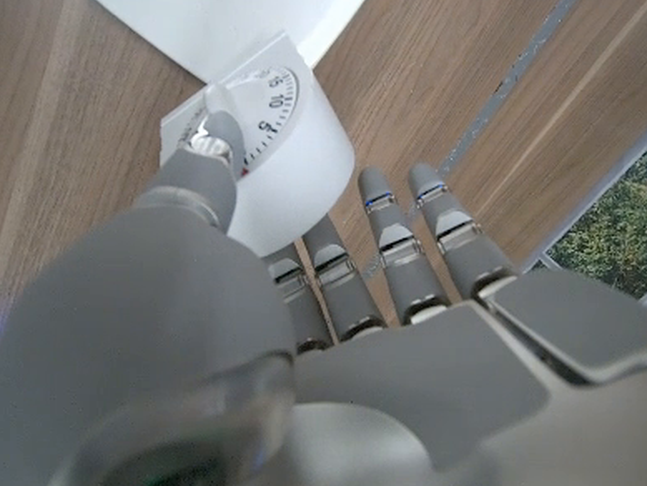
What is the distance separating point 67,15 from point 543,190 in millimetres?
540

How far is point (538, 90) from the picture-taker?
1.319 ft

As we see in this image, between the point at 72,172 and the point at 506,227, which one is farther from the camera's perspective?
the point at 506,227

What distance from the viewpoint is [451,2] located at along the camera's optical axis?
0.317m

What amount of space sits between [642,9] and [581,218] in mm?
259

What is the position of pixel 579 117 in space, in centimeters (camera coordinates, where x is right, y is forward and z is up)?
(31.4, 44.6, 14.1)

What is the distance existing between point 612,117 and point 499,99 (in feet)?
0.648

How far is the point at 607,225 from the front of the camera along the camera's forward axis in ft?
1.716

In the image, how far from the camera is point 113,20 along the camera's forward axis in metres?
0.253

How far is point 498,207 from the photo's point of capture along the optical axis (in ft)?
1.621

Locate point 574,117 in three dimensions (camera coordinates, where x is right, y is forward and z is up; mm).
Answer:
(306, 444, 140)

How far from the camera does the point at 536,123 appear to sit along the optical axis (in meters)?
0.429

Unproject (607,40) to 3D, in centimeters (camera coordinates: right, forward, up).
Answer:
(30.8, 39.4, 20.1)

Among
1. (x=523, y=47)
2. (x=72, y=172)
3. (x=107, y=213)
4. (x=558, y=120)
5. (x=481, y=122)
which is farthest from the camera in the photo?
(x=558, y=120)

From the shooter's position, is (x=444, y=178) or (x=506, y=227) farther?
(x=506, y=227)

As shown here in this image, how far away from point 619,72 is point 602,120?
0.057 meters

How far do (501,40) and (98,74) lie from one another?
347 mm

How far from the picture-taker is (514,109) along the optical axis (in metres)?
0.406

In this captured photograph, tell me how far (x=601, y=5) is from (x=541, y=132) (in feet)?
0.403

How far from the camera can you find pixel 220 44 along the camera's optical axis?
0.896 ft

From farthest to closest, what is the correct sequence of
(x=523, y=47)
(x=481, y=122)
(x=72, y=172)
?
(x=481, y=122)
(x=523, y=47)
(x=72, y=172)

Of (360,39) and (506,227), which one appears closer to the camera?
(360,39)

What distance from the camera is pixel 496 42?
35.3 centimetres
